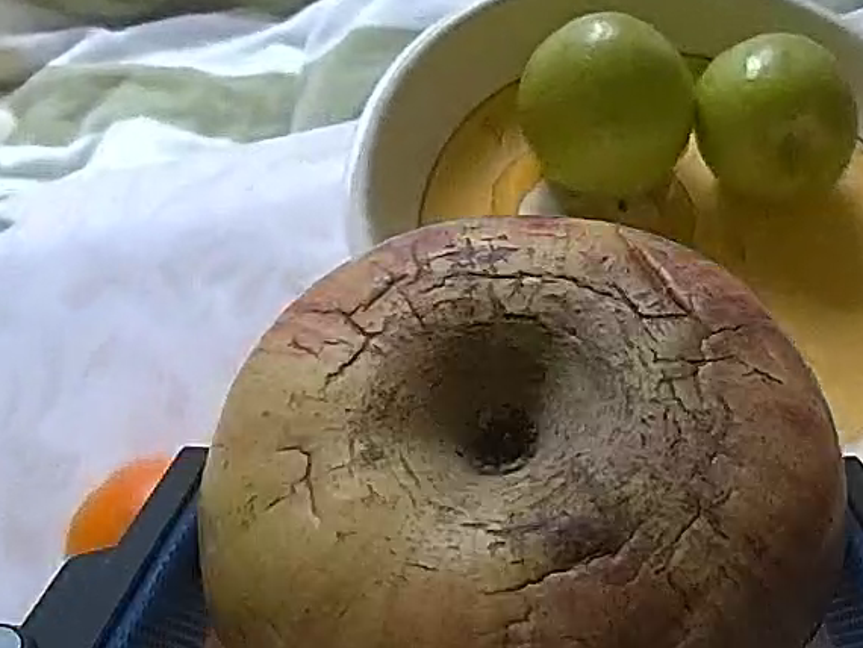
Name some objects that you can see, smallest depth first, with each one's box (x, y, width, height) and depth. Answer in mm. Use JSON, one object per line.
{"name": "green lime", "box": [516, 12, 177, 188], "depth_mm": 264}
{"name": "green lime", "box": [695, 33, 163, 170], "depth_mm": 264}

